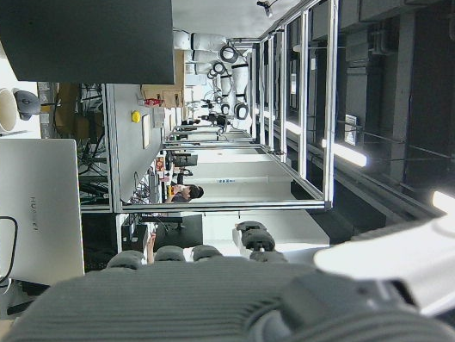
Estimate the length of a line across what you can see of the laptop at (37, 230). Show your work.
Actual span ≈ 33.0 cm
Opposite edges: (31, 138), (41, 284)
Span in pixels = √((41 − 31)² + (284 − 138)²) = 146 px
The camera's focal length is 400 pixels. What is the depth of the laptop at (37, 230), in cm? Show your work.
Depth = focal length × actual span / span in pixels = 400 × 33.0 / 146 = 90.4 cm
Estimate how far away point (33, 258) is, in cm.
88.9
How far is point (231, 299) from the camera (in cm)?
8.6
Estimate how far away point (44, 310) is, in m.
0.10
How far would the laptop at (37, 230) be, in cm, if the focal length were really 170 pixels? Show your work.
Depth = focal length × actual span / span in pixels = 170 × 33.0 / 146 = 38.4 cm
